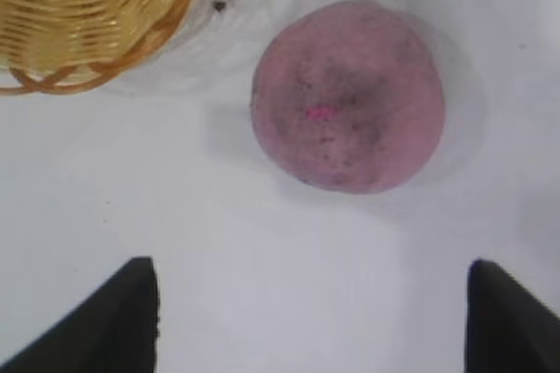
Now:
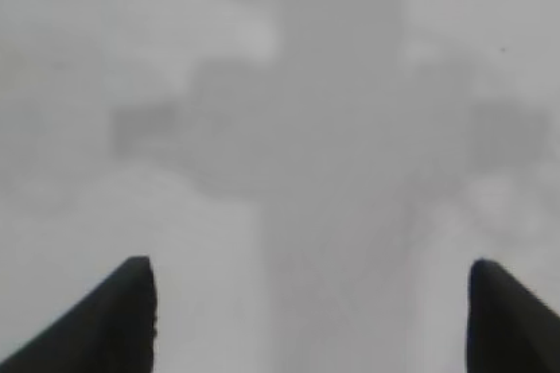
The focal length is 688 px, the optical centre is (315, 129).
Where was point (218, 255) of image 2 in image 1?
[559, 169]
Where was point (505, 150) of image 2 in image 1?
out of view
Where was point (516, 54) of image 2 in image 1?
out of view
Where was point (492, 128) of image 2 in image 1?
out of view
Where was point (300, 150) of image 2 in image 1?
out of view
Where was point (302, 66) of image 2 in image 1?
out of view
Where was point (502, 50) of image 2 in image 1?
out of view
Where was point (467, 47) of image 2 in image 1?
out of view
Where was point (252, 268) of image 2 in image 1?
out of view
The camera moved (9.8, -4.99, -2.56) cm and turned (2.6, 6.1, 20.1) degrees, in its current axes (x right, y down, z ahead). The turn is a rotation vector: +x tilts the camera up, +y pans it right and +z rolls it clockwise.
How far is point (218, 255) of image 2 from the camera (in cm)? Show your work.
Same point in image 1: (559, 169)
Lens distortion: small
With the camera's turn undone = (559, 169) rotated by (-2.6, -6.1, -20.1) degrees = (485, 127)
Disparity in x = 485 - 218 = 267 px
Pixels from centre = 485 - 315 = 170 px
Depth = (focal length * move right - pixels from centre * move ahead) / disparity = (688 * 9.8 - 170 * (-2.56)) / 267 = (6742.4 - (-435.2)) / 267 = 7177.6 / 267 = 26.9 cm
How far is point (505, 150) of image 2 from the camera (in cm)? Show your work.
Same point in image 1: out of view, so can't triangulate
Depth by eye ≈ 29.3 cm
